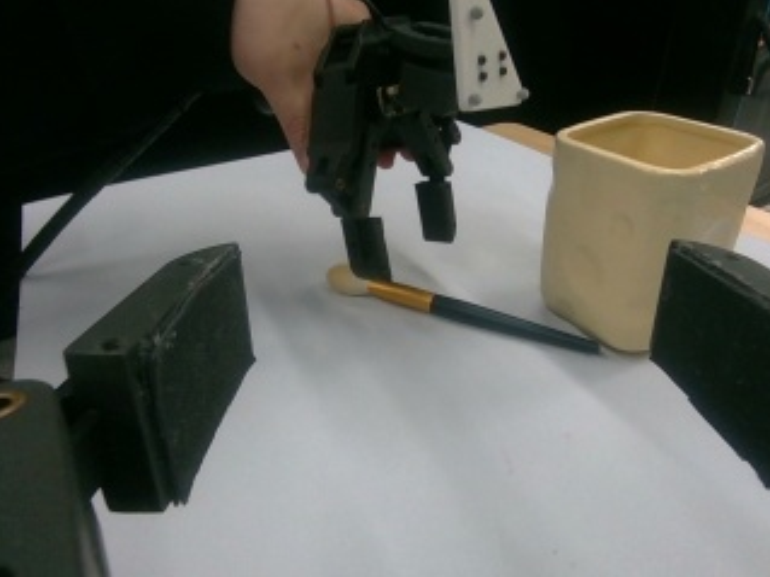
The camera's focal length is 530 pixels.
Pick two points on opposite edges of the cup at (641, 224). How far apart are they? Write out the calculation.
Actual size ≈ 14.0 cm
Endpoints: (613, 349), (667, 114)
Size in pixels = √((667 − 613)² + (349 − 114)²) = 241 px
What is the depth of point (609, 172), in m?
0.252
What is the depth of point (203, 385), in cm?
8.0
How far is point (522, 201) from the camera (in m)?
0.477
